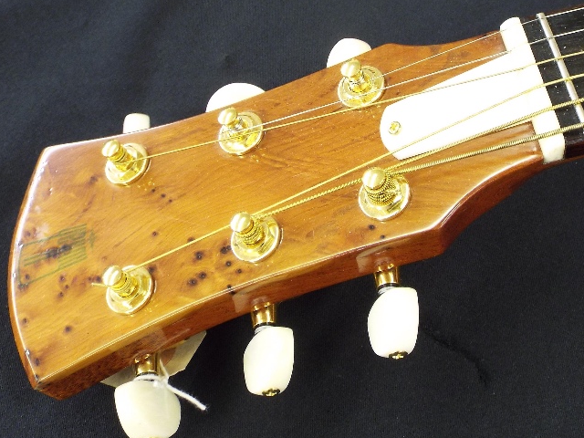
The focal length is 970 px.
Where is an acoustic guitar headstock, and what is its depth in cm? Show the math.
Location: (245, 212)
Edges: (12, 303), (530, 124)
Span in the image = sqrt((530 - 12)^2 + (303 - 124)^2) = 548 px
True span ≈ 16.3 cm
Distance from the camera = focal length * true span / span in the image = 970 * 16.3 / 548 = 28.9 cm
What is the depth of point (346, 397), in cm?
34.1
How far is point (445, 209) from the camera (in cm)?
28.0
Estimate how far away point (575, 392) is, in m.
0.34
